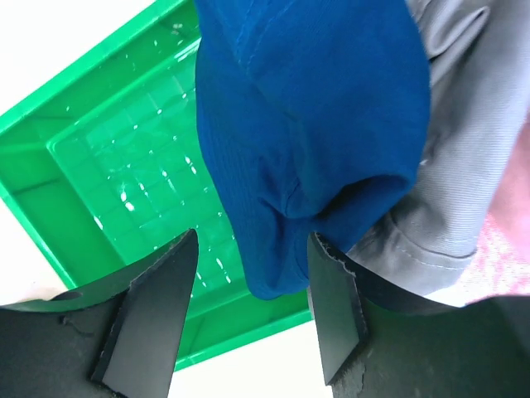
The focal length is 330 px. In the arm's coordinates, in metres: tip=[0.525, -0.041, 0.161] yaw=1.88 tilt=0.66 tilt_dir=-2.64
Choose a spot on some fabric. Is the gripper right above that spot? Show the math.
Fabric: pixel (278, 60)
Spot straight below the gripper: (281, 183)
Error right in the picture ≈ 0.014 m
Error up in the picture ≈ 0.073 m
Picture right, in the arm's axes = (cos(yaw), sin(yaw)) = (cos(1.88), sin(1.88)) = (-0.304, 0.953)
Picture up, in the arm's axes = (-sin(yaw), cos(yaw)) = (-0.953, -0.304)
Move = error right · picture right + error up · picture up = 0.014 · (-0.304, 0.953) + 0.073 · (-0.953, -0.304) = (-0.074, -0.009) m
New position = tip + move = (0.525, -0.041) + (-0.074, -0.009) = (0.451, -0.050) m
Distance to move = √((-0.074)² + (-0.009)²) = 0.075 m
Lined up (within 0.02 m)? 0.075 ≥ 0.02, so no
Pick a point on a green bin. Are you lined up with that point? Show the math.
Green bin: pixel (105, 178)
Spot straight below the gripper: (281, 183)
Error right in the picture ≈ -0.167 m
Error up in the picture ≈ 0.001 m
Picture right, in the arm's axes = (cos(yaw), sin(yaw)) = (cos(1.88), sin(1.88)) = (-0.304, 0.953)
Picture up, in the arm's axes = (-sin(yaw), cos(yaw)) = (-0.953, -0.304)
Move = error right · picture right + error up · picture up = -0.167 · (-0.304, 0.953) + 0.001 · (-0.953, -0.304) = (0.050, -0.159) m
New position = tip + move = (0.525, -0.041) + (0.050, -0.159) = (0.575, -0.200) m
Distance to move = √(0.050² + (-0.159)²) = 0.167 m
Lined up (within 0.02 m)? 0.167 ≥ 0.02, so no
